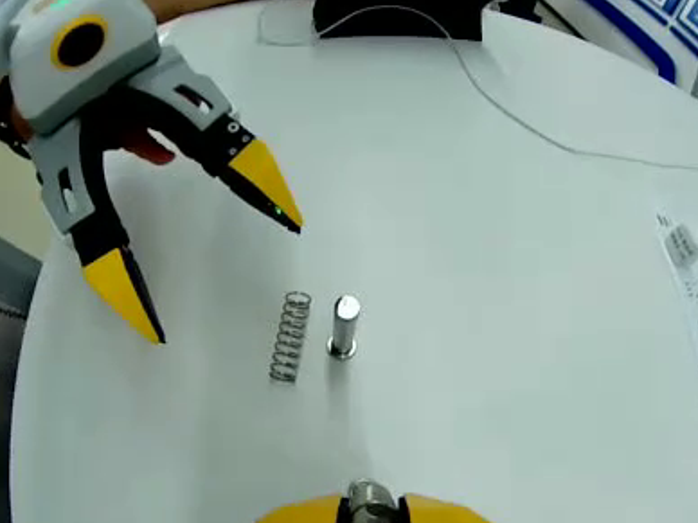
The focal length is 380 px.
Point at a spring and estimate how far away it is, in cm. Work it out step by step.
Position in the image: (297, 304)
Edge pixels: (281, 382), (299, 292)
Size in pixels = sqrt((299 - 281)^2 + (382 - 292)^2) = 92 px
Actual size: about 5.6 cm
Depth = focal length * actual size / size in pixels = 380 * 5.6 / 92 = 23.1 cm
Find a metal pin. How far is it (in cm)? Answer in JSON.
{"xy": [340, 345], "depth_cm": 20.8}
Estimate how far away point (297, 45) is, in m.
0.356
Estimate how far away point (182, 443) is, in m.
0.188
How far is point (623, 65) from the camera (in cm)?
50.8
